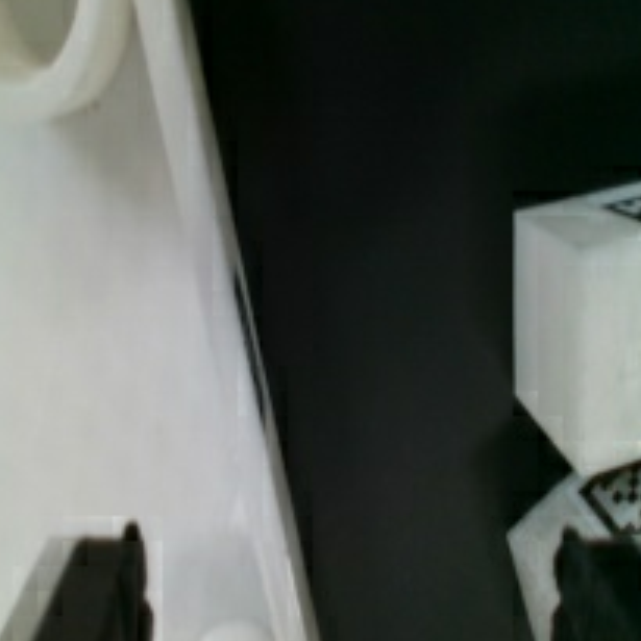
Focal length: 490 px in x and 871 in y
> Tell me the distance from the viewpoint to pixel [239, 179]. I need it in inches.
4.8 inches.
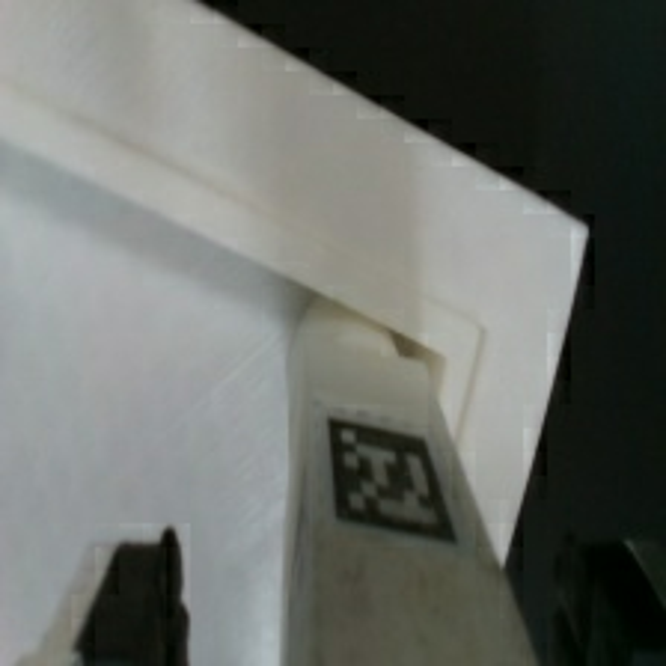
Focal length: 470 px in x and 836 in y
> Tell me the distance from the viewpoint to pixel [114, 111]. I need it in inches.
3.9 inches.
